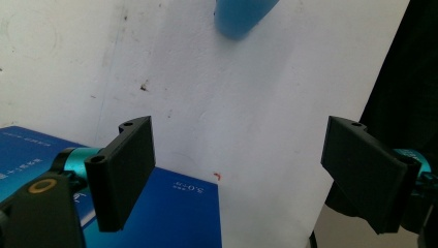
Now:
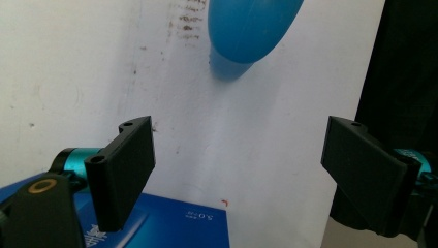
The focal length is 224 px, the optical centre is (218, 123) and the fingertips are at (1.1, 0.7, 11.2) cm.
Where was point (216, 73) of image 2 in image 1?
[221, 29]
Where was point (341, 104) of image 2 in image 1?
[356, 80]
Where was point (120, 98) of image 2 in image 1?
[106, 48]
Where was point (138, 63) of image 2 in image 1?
[130, 7]
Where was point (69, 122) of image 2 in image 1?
[45, 70]
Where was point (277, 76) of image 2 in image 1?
[290, 40]
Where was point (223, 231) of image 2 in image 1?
[214, 206]
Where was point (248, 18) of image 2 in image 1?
out of view
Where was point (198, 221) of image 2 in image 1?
[187, 193]
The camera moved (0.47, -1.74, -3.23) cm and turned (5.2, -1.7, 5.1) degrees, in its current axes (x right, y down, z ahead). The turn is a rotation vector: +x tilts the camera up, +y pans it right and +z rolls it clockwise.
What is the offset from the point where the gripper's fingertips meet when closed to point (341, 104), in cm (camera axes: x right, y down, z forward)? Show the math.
Match in image 1: (356, 80)
Lens distortion: small
With the camera's turn undone = (356, 80) rotated by (-5.2, 1.7, -5.1) degrees = (360, 88)
Shift in x = 360 - 341 = 19 px
Pixels from centre = 360 - 218 = 142 px
Depth = (focal length · move right - pixels from centre · move ahead) / shift = (224 · 0.47 - 142 · (-3.23)) / 19 = (105.28 - (-458.66)) / 19 = 563.94 / 19 = 29.7 cm
Right of the camera ≈ 16.5 cm
Down from the camera ≈ -2.5 cm
Offset = (right, down, depth) - fingertips = (16.5, -2.5, 29.7) - (1.1, 0.7, 11.2) = (15.4, -3.2, 18.5) cm
Would the fingertips close on that exact spot? no
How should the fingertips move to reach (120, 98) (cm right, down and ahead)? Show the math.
Match in image 1: (106, 48)
Lens distortion: small
With the camera's turn undone = (106, 48) rotated by (-5.2, 1.7, -5.1) degrees = (112, 80)
Shift in y = 80 - 98 = -18 px
Pixels from centre = 80 - 123 = -43 px
Depth = (focal length · move down - pixels from centre · move ahead) / shift = (224 · (-1.74) - (-43) · (-3.23)) / (-18) = (-389.76 - 138.89) / (-18) = -528.65 / (-18) = 29.4 cm
Right of the camera = (x - centre x) · depth / focal length = (120 - 218) · 29.4 / 224 = -12.9 cm
Down from the camera = (y - centre y) · depth / focal length = (98 - 123) · 29.4 / 224 = -3.3 cm
Offset = (right, down, depth) - fingertips = (-12.9, -3.3, 29.4) - (1.1, 0.7, 11.2) = (-14.0, -4.0, 18.2) cm
Would the fingertips close on that exact spot? no
